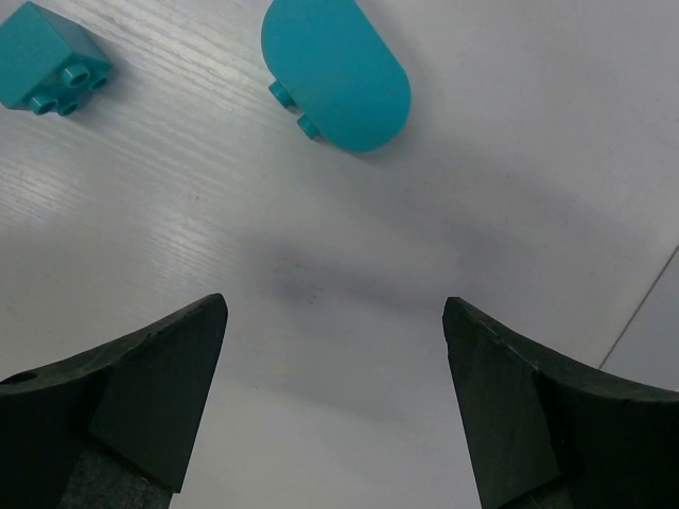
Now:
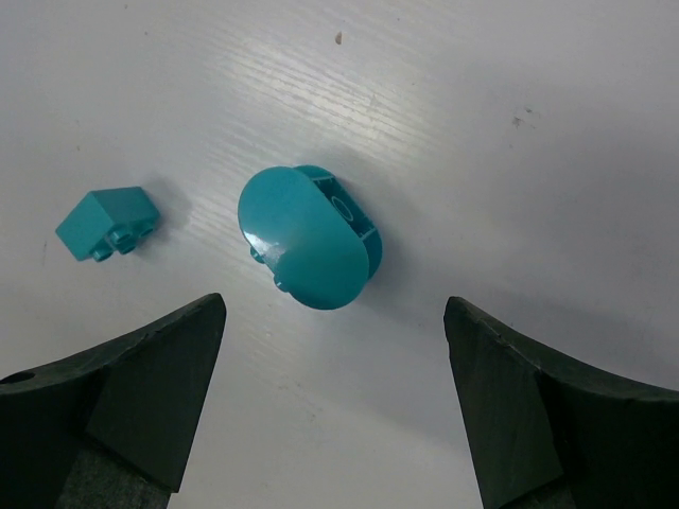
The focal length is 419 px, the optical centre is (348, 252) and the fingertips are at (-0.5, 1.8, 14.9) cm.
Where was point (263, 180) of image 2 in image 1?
[287, 7]
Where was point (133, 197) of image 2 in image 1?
[76, 31]
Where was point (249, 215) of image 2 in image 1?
[273, 48]
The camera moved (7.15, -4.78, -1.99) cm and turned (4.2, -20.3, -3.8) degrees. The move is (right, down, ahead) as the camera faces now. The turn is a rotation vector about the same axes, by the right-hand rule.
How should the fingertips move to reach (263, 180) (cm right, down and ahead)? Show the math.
Same point in image 1: (287, 7)
Lens distortion: small
Without the rotation = (287, 7) rotated by (-4.2, 20.3, 3.8) degrees = (452, 44)
Parallax in x = 452 − 263 = 189 px
Pixels from centre = 452 − 348 = 104 px
Depth = (focal length × move right − pixels from centre × move ahead) / parallax = (419 × 7.15 − 104 × (-1.99)) / 189 = (2995.85 − (-206.96)) / 189 = 3202.81 / 189 = 16.9 cm
Right of the camera = (x − centre x) × depth / focal length = (263 − 348) × 16.9 / 419 = -3.4 cm
Down from the camera = (y − centre y) × depth / focal length = (180 − 252) × 16.9 / 419 = -2.9 cm
Offset = (right, down, depth) − fingertips = (-3.4, -2.9, 16.9) − (-0.5, 1.8, 14.9) = (-2.9, -4.7, 2.0) cm
Is that point where the fingertips would close? no
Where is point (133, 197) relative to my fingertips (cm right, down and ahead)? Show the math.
Same point in image 1: (76, 31)
Lens distortion: small
Without the rotation = (76, 31) rotated by (-4.2, 20.3, 3.8) degrees = (270, 85)
Parallax in x = 270 − 133 = 137 px
Pixels from centre = 270 − 348 = -78 px
Depth = (focal length × move right − pixels from centre × move ahead) / parallax = (419 × 7.15 − (-78) × (-1.99)) / 137 = (2995.85 − 155.22) / 137 = 2840.63 / 137 = 20.7 cm
Right of the camera = (x − centre x) × depth / focal length = (133 − 348) × 20.7 / 419 = -10.6 cm
Down from the camera = (y − centre y) × depth / focal length = (197 − 252) × 20.7 / 419 = -2.7 cm
Offset = (right, down, depth) − fingertips = (-10.6, -2.7, 20.7) − (-0.5, 1.8, 14.9) = (-10.1, -4.5, 5.8) cm
Is that point where the fingertips would close? no
